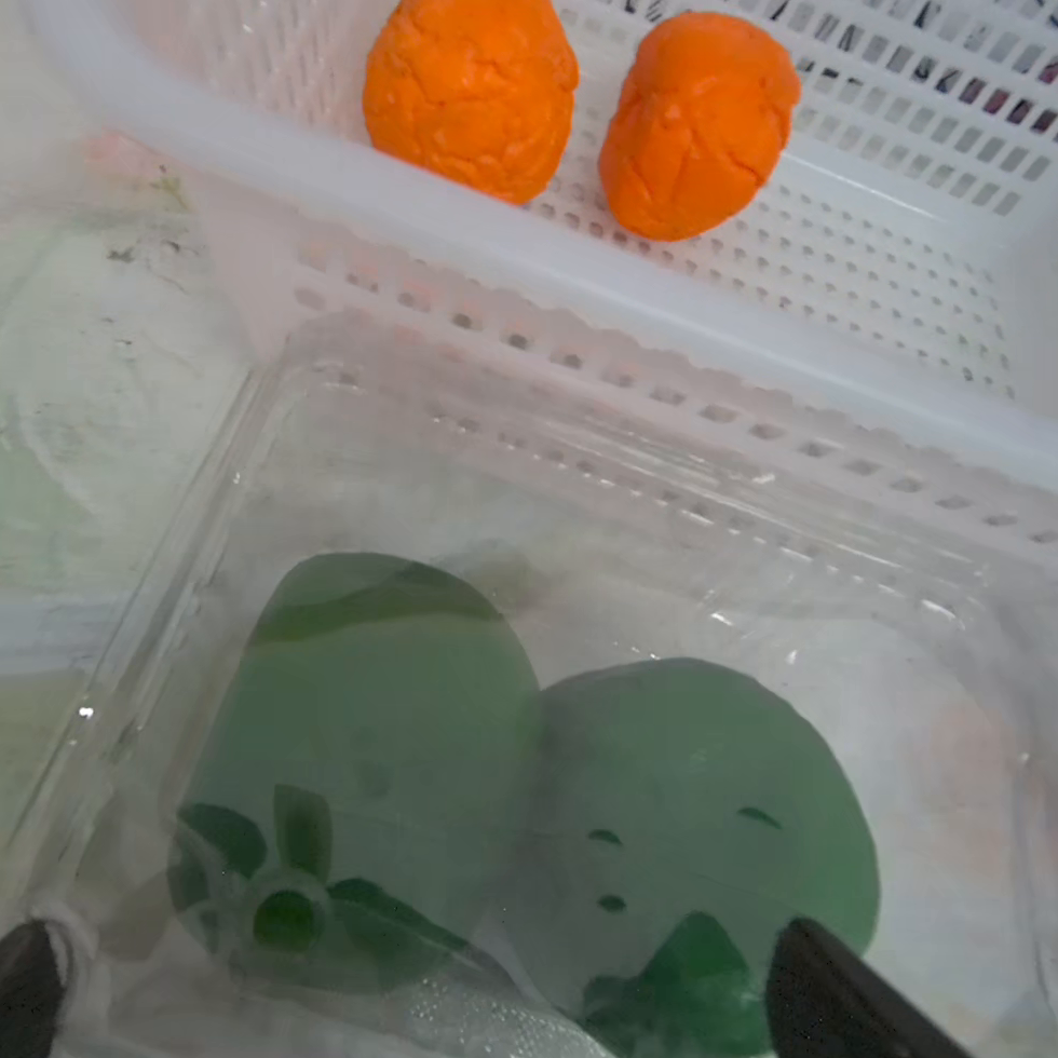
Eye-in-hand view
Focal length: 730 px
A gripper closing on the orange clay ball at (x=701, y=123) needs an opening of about 5 centimetres.
